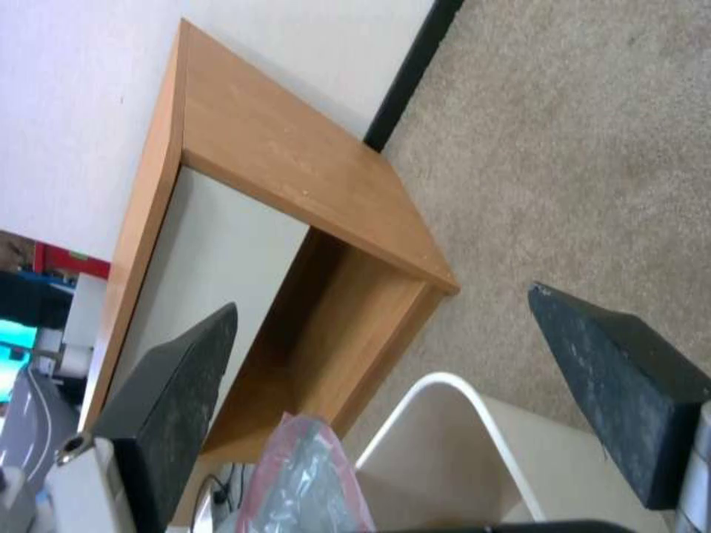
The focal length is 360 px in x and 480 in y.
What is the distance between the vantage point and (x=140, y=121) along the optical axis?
0.65 meters

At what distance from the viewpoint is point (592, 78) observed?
1.675ft

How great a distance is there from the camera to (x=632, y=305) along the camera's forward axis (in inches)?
16.25

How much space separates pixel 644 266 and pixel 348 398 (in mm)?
470

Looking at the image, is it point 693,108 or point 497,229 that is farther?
point 497,229

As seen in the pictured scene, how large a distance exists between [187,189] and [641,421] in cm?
37.8

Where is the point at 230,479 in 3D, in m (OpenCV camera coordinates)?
(-0.386, 0.481, 1.091)

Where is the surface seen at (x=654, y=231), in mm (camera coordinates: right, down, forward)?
(340, -32, 414)

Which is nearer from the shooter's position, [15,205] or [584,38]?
[584,38]

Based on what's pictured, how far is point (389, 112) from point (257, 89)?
0.34 metres

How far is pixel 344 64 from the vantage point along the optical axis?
73.7cm

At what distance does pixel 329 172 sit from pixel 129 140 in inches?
15.67

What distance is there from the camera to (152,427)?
7.5 cm

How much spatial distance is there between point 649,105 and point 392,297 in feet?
1.31

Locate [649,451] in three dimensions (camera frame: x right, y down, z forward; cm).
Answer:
(6.2, 2.9, 7.6)

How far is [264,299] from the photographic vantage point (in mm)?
480

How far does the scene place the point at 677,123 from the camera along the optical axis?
0.42 meters

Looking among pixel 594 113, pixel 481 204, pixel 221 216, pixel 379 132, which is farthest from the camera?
pixel 379 132

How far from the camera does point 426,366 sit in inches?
24.55

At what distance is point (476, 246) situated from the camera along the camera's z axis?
0.60 m

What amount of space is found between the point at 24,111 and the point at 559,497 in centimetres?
81.6

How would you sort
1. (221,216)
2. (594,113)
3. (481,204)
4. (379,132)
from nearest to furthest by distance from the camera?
(221,216) → (594,113) → (481,204) → (379,132)

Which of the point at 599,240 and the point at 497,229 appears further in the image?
the point at 497,229
